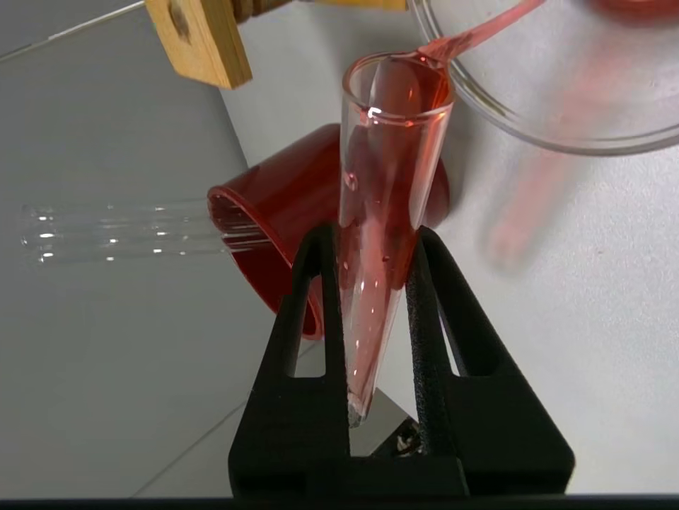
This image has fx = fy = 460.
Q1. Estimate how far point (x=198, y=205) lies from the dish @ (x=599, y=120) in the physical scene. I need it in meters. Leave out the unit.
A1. 0.348

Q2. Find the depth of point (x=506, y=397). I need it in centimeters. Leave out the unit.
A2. 7.7

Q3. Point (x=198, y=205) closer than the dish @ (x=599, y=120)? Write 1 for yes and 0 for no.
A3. 0

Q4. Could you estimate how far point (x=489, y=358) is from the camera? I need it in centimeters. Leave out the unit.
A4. 8.6

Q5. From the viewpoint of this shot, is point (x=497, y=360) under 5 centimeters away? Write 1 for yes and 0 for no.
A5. 0

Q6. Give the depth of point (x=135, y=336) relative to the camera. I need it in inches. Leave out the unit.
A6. 16.4

